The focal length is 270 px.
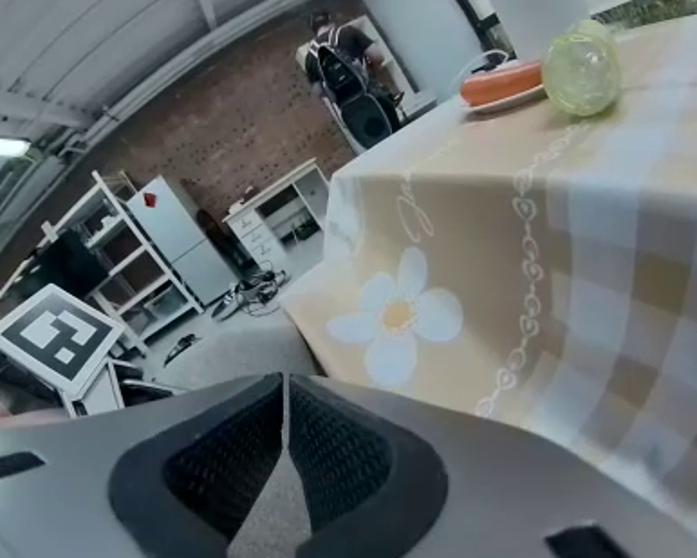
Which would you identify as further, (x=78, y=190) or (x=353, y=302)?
(x=78, y=190)

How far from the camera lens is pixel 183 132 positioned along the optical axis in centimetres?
259.0

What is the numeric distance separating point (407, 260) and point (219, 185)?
10.694ft

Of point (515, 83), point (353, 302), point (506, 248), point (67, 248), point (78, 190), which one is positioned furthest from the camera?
point (78, 190)

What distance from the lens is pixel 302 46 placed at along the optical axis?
2628 mm

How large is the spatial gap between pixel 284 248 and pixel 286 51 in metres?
2.475

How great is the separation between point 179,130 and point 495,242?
141.85 inches

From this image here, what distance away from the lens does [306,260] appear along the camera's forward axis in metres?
2.545

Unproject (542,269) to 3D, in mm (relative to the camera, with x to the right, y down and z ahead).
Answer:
(136, -3, 180)

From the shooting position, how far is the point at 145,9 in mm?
1319

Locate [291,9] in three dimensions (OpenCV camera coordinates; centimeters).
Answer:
(-53.8, -333.4, 241.8)

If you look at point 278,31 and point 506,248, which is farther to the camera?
point 278,31

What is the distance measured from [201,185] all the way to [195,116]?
861 mm

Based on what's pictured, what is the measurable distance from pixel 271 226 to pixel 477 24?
322.5 cm

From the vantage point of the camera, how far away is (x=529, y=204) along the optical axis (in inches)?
6.57

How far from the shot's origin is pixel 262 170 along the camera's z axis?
3.058m

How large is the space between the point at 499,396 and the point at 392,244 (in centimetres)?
23.6

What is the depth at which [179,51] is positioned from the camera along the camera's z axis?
2.209 metres

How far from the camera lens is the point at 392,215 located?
1.221 feet

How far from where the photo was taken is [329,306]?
404 mm

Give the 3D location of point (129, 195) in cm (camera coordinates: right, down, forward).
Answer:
(-264.6, -98.0, 255.1)

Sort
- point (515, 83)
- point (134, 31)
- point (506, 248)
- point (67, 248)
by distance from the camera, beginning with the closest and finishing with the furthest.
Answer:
point (506, 248) < point (515, 83) < point (134, 31) < point (67, 248)

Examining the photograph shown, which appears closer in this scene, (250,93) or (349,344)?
(349,344)
